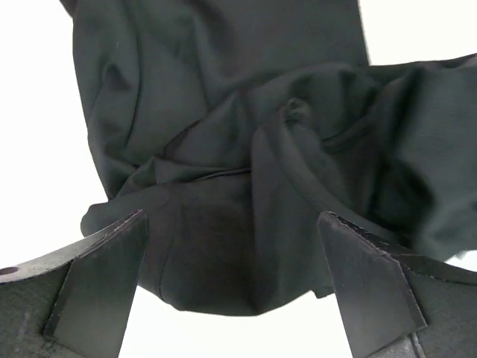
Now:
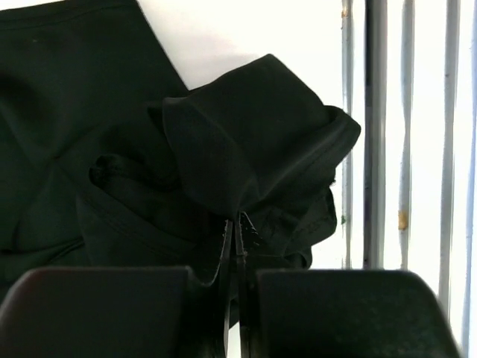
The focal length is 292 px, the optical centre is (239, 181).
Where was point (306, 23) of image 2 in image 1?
out of view
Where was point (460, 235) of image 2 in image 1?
out of view
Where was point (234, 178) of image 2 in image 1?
[427, 165]
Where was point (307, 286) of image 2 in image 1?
on the gripper
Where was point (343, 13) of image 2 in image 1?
out of view
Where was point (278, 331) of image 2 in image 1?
on the gripper
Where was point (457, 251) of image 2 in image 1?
out of view
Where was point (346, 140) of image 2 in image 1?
out of view
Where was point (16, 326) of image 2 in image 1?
on the gripper
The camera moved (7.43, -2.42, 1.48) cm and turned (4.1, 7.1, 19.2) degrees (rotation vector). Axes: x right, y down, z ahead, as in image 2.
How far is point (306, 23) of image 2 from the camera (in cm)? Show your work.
In image 1: out of view, so can't triangulate
Estimated depth ≈ 20.6 cm
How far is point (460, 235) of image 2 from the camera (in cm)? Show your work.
In image 1: out of view, so can't triangulate
Estimated depth ≈ 21.0 cm
